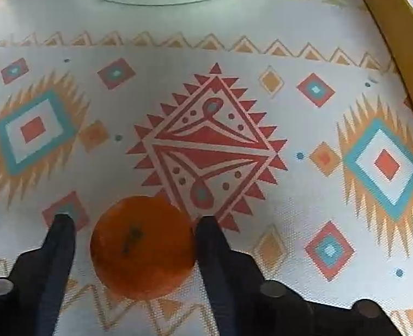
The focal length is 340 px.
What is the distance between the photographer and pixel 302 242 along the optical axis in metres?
0.13

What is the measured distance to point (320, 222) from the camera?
137mm

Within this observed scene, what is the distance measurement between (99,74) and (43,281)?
0.13 meters

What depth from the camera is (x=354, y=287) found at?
0.12 meters

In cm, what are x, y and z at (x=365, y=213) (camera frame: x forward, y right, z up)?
(13.9, 7.3, -2.2)

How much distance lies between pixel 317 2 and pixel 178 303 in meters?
0.23

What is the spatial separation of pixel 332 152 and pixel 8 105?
0.582 feet

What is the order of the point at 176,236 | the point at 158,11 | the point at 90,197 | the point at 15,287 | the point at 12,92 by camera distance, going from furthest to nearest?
1. the point at 158,11
2. the point at 12,92
3. the point at 90,197
4. the point at 176,236
5. the point at 15,287

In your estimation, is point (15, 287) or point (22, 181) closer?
point (15, 287)

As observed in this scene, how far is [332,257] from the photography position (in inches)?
5.08

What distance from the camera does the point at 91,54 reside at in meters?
0.19

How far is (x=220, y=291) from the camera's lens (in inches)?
3.34

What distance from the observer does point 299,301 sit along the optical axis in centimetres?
7.4

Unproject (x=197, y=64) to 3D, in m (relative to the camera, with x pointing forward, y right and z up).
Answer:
(0.183, -0.004, 0.058)

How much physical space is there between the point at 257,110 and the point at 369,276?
0.10 metres

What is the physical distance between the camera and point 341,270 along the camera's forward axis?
126mm

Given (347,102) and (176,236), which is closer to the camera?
(176,236)

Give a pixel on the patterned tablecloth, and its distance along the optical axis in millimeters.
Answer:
[193,66], 182 millimeters
